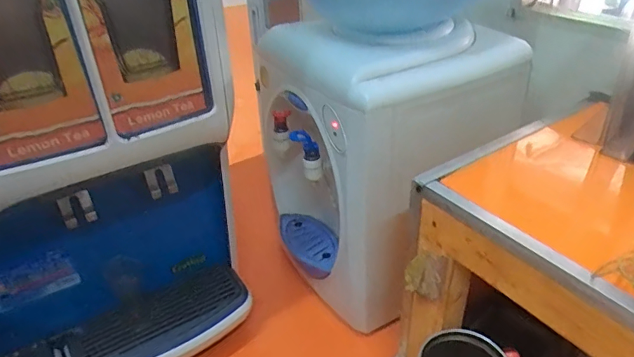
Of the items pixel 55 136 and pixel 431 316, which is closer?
pixel 55 136

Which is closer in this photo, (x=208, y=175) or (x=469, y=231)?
(x=469, y=231)

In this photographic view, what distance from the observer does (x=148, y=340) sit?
0.690 meters

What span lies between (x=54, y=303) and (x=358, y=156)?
476 millimetres

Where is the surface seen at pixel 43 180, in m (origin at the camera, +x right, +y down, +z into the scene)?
(-0.281, 0.002, 0.486)

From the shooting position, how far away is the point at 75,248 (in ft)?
2.146

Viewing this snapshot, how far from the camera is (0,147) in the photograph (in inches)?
18.35

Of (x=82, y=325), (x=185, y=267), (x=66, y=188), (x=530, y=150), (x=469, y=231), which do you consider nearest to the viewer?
(x=469, y=231)

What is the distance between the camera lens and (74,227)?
640 mm

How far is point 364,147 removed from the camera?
581 mm

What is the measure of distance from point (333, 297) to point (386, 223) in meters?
0.174

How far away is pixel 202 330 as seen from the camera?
70.4 cm

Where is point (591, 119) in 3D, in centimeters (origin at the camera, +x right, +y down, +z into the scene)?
(32.8, -7.1, 56.4)

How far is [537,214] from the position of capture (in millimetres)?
614

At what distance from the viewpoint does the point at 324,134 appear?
63.3 centimetres

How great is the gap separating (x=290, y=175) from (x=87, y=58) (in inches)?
19.18

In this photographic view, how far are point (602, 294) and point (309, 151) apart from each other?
1.305 ft

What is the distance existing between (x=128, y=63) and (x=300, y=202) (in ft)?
1.452

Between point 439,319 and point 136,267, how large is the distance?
18.29 inches

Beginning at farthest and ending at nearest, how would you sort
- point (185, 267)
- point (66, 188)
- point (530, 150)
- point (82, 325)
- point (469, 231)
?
point (185, 267)
point (82, 325)
point (530, 150)
point (66, 188)
point (469, 231)

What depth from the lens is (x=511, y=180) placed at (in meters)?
0.615

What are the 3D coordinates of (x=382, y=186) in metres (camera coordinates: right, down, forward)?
(0.088, 0.011, 0.635)

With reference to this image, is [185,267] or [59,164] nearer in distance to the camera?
[59,164]
